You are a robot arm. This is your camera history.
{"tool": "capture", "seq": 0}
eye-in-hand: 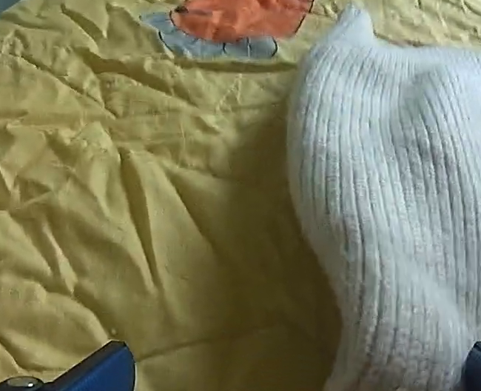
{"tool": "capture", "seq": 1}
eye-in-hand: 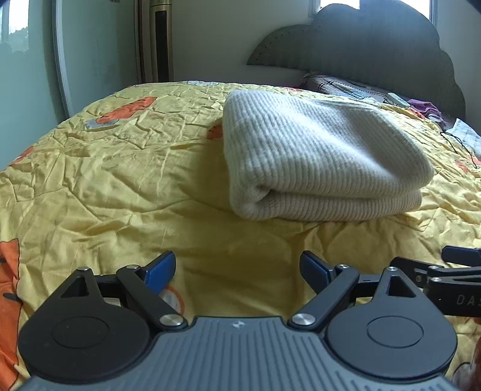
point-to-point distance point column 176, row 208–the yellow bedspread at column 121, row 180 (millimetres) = 87
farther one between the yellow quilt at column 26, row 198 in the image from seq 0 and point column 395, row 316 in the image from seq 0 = yellow quilt at column 26, row 198 in the image from seq 0
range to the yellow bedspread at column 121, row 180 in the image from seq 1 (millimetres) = 231
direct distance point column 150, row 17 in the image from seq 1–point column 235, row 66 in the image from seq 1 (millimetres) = 645
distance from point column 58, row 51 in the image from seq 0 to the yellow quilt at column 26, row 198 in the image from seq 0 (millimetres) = 131
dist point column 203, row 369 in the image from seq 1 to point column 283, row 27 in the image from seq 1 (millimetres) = 1566
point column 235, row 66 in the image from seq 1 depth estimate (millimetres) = 1274
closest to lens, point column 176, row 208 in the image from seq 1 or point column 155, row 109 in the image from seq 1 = point column 176, row 208 in the image from seq 1
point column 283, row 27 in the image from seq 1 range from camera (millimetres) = 1086
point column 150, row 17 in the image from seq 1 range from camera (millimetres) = 890
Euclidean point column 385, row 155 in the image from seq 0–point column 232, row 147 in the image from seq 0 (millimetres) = 85
